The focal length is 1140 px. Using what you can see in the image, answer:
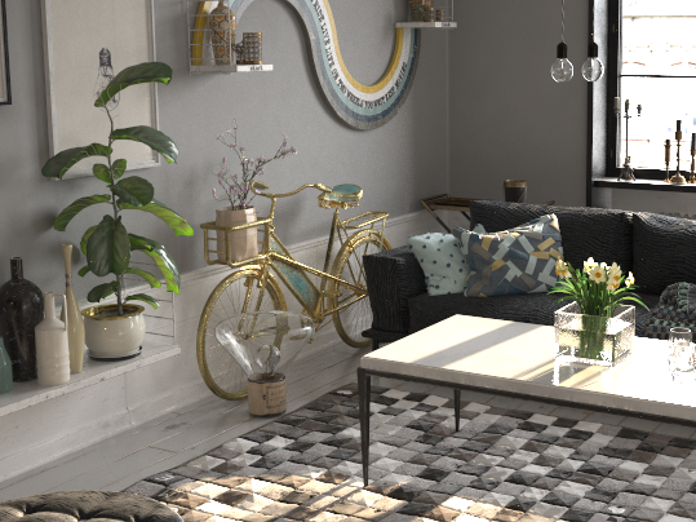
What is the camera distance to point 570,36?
21.4 feet

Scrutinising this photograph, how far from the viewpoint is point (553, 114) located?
262 inches

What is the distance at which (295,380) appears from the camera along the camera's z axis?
5.56 meters

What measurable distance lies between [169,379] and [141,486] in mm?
961

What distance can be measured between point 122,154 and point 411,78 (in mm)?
2320

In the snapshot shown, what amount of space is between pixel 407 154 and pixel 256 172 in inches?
55.7

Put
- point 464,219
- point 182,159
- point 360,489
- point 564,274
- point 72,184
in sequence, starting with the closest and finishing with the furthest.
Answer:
point 564,274, point 360,489, point 72,184, point 182,159, point 464,219

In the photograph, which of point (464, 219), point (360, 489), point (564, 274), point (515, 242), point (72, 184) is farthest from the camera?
point (464, 219)

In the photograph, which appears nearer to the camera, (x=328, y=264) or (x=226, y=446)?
(x=226, y=446)

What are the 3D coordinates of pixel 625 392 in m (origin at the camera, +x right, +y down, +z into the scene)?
(0.88, 0.41, 3.58)

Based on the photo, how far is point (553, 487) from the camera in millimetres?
4105

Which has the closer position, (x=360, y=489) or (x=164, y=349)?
(x=360, y=489)

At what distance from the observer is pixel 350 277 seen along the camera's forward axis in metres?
6.30

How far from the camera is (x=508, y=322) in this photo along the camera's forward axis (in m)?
4.49

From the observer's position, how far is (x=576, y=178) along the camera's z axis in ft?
21.8

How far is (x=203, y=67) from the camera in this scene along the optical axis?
5.02 meters

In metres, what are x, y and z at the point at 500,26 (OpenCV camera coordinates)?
(0.91, -1.40, 6.74)

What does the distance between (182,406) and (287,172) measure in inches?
50.6

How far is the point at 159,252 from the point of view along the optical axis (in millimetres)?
4588

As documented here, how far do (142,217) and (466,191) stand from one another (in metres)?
2.69

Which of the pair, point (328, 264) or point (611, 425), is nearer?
point (611, 425)

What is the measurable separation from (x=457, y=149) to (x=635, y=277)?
1962mm

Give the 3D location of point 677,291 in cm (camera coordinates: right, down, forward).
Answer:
(145, 13, 495)
